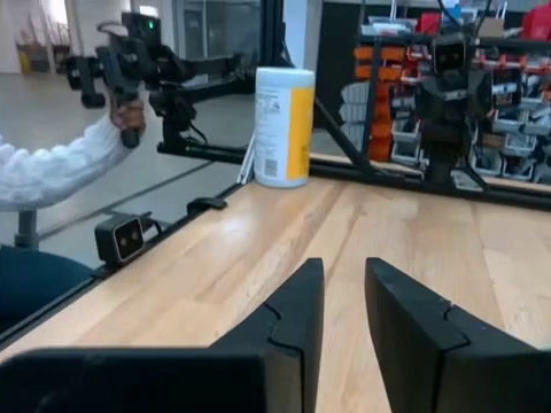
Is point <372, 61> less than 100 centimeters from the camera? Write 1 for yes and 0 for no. 0
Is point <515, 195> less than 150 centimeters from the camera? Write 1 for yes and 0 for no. 1
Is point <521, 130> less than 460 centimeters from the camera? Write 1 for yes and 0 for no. 1
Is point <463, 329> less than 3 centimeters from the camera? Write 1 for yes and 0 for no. 0
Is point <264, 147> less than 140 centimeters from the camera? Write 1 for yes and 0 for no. 1
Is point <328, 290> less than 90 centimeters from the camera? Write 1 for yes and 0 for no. 1
